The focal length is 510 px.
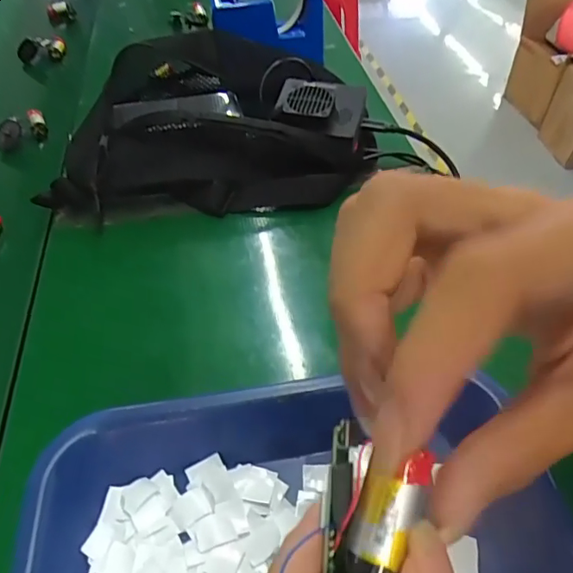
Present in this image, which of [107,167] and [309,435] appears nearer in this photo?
[309,435]

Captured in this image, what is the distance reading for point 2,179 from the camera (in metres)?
0.549

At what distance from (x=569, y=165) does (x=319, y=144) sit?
1.680 meters

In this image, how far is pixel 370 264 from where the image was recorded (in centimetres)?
12.4

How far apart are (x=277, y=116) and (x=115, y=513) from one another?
1.066ft

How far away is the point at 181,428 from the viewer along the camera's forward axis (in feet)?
0.913

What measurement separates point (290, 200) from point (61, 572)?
0.306m

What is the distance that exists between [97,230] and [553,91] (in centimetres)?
192.7

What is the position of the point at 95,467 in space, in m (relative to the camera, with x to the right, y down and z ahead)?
(-0.102, 0.097, 0.270)

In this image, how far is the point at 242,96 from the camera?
0.542m

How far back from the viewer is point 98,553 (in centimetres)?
24.7

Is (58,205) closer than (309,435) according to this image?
No

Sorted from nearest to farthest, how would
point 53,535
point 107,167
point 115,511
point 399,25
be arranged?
point 53,535 < point 115,511 < point 107,167 < point 399,25

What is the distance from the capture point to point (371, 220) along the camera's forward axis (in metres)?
0.127

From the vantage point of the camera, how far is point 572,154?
5.667ft

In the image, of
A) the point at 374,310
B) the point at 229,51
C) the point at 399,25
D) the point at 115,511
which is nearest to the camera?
the point at 374,310

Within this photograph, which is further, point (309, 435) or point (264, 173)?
point (264, 173)

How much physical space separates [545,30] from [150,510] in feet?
7.620

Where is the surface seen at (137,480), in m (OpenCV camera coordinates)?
(-0.082, 0.107, 0.279)

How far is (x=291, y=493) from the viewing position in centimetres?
27.2

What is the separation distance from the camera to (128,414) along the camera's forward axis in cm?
27.3

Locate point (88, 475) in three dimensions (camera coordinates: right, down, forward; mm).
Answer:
(-105, 101, 269)

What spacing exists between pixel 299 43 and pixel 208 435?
52.8 centimetres
